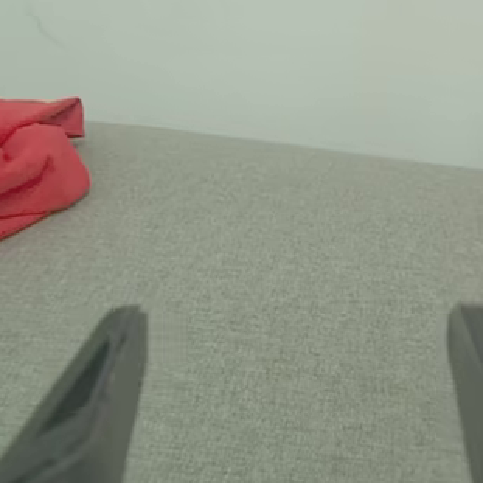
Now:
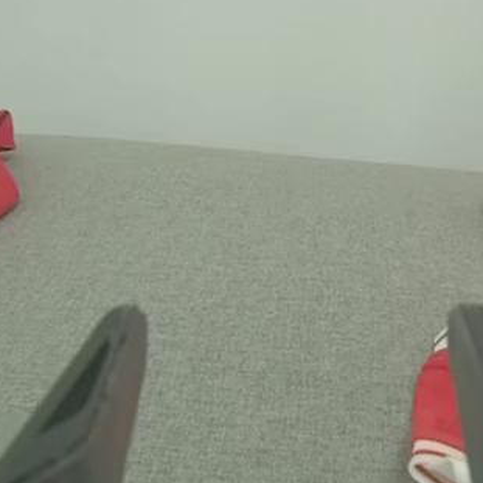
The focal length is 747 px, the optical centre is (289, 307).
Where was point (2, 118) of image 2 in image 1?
[73, 106]
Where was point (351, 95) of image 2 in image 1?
[416, 95]
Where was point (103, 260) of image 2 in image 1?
[173, 253]
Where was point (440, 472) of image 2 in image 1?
out of view
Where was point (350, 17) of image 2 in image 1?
[420, 16]
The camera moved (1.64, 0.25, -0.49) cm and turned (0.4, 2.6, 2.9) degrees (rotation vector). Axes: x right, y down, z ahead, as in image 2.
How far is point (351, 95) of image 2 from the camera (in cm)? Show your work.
Match in image 1: (416, 95)
Lens distortion: small
Corrected for the turn = (416, 95) rotated by (-0.4, -2.6, -2.9) degrees = (371, 97)
Parallax in x = 371 - 351 = 20 px
Pixels from centre = 371 - 289 = 82 px
Depth = (focal length · move right - pixels from centre · move ahead) / parallax = (747 · 1.64 - 82 · (-0.49)) / 20 = (1225.08 - (-40.18)) / 20 = 1265.26 / 20 = 63.3 cm
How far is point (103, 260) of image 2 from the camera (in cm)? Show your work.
Match in image 1: (173, 253)
Lens distortion: small
Corrected for the turn = (173, 253) rotated by (-0.4, -2.6, -2.9) degrees = (136, 265)
Parallax in x = 136 - 103 = 33 px
Pixels from centre = 136 - 289 = -153 px
Depth = (focal length · move right - pixels from centre · move ahead) / parallax = (747 · 1.64 - (-153) · (-0.49)) / 33 = (1225.08 - 74.97) / 33 = 1150.11 / 33 = 34.9 cm
